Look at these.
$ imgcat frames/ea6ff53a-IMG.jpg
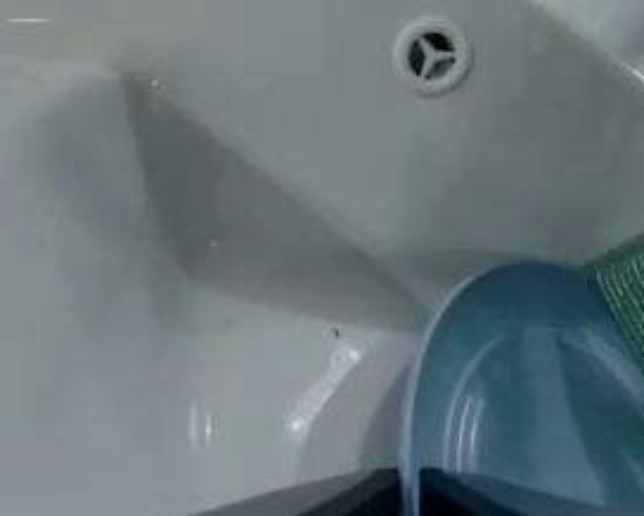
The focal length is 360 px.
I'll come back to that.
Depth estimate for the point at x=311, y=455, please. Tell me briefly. About 13.4 centimeters.
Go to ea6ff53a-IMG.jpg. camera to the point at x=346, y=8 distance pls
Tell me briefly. Somewhere near 10.2 centimeters.
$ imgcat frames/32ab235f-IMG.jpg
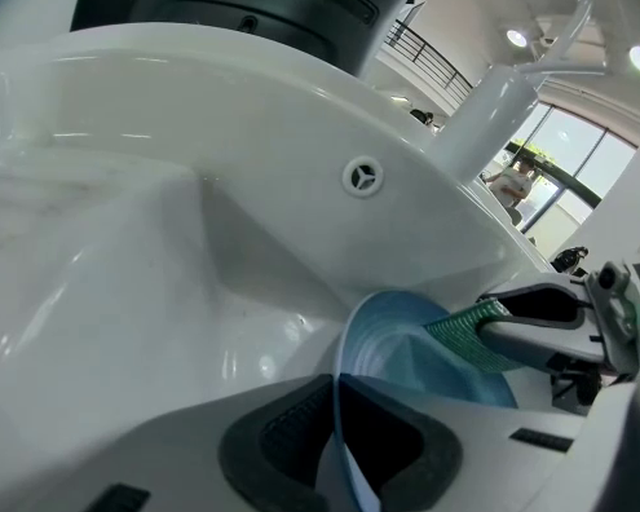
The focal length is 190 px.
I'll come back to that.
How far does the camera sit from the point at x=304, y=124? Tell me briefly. Depth: 10.1 centimeters.
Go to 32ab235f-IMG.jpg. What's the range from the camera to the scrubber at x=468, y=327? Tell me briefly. Looks like 13.5 centimeters.
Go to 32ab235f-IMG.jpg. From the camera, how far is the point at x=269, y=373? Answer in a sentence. The point at x=269, y=373 sits about 12.3 centimeters away.
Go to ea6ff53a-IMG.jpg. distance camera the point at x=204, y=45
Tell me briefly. Maybe 10.7 centimeters.
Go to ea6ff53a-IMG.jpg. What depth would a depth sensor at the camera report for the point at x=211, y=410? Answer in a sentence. The point at x=211, y=410 sits about 13.2 centimeters away.
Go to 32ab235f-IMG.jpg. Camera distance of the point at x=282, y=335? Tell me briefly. About 14.0 centimeters.
